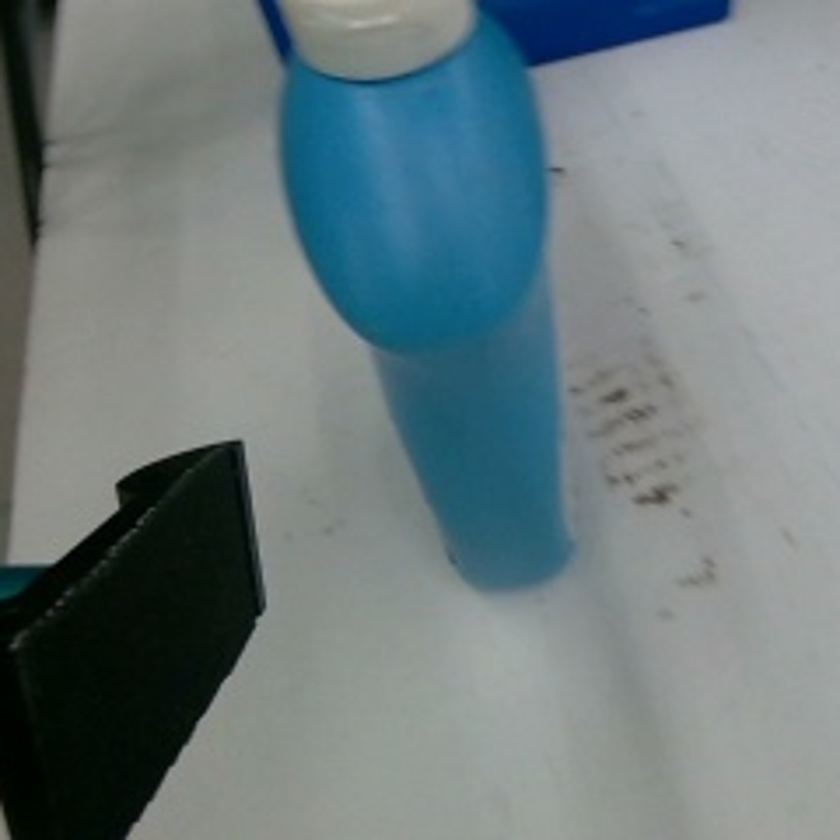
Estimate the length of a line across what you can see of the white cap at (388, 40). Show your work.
Real size ≈ 2.9 cm
Edges: (295, 40), (460, 40)
Size in pixels = 460 - 295 = 165 px
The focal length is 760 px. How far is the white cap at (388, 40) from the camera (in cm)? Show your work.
Distance from the camera = focal length * real size / size in pixels = 760 * 2.9 / 165 = 13.4 cm
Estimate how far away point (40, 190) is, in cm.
40.4
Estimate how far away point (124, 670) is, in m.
0.070
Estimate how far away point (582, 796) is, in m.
0.225
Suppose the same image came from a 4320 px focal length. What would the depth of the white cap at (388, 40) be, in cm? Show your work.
Distance from the camera = focal length * real size / size in pixels = 4320 * 2.9 / 165 = 75.9 cm
